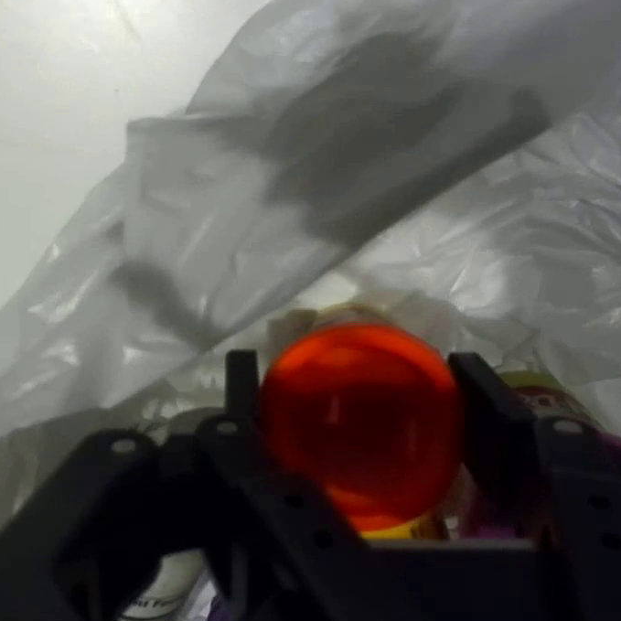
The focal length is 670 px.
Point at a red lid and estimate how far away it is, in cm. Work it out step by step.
Pixel: (362, 403)
Edge pixels: (289, 348), (449, 485)
Size in pixels = √((449 - 289)² + (485 - 348)²) = 211 px
Real size ≈ 4.9 cm
Depth = focal length · real size / size in pixels = 670 · 4.9 / 211 = 15.6 cm
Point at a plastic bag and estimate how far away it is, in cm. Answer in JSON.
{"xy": [399, 71], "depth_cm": 17.6}
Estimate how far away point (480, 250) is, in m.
0.192
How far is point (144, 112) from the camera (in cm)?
19.5
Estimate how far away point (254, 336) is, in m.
0.206
